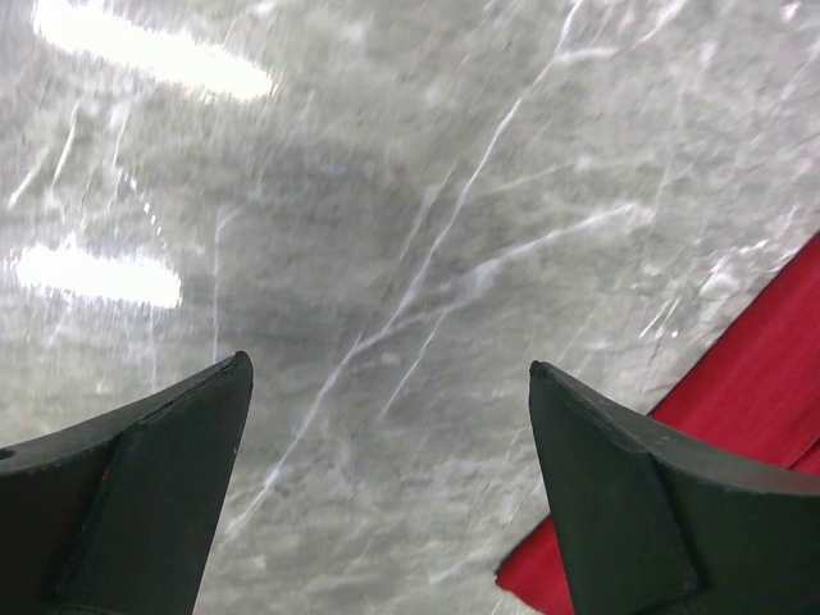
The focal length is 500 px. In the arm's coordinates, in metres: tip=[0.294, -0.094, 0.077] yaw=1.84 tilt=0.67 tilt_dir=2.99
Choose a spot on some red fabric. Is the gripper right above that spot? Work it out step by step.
Red fabric: pixel (747, 400)
Going straight down, the gripper lands at: (345, 310)
Offset right in the image ~ 0.234 m
Offset up in the image ~ -0.070 m
Image right, in the arm's axes = (cos(yaw), sin(yaw)) = (cos(1.84), sin(1.84)) = (-0.266, 0.964)
Image up, in the arm's axes = (-sin(yaw), cos(yaw)) = (-0.964, -0.266)
Move = offset right * image right + offset up * image up = 0.234 * (-0.266, 0.964) + (-0.070) * (-0.964, -0.266) = (0.005, 0.244) m
Target = tip + move = (0.294, -0.094) + (0.005, 0.244) = (0.299, 0.150) m
Length of the move = sqrt(0.005**2 + 0.244**2) = 0.244 m
Lined up (within 0.02 m)? 0.244 >= 0.02, so no
